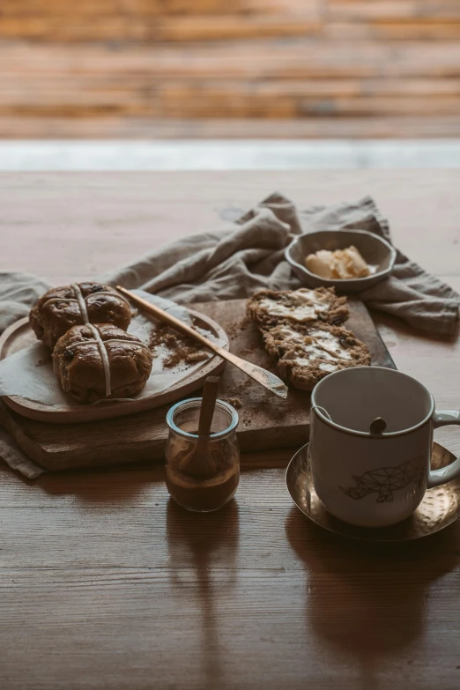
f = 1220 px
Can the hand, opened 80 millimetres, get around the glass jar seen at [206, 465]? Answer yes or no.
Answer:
Yes.
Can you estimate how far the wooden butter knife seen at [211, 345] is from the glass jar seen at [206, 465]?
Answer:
~222 millimetres.
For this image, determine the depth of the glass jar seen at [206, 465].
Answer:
~989 millimetres.
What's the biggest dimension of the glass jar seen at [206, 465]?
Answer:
~93 millimetres.
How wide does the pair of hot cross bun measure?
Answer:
~87 millimetres.
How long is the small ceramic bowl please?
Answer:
~128 millimetres.
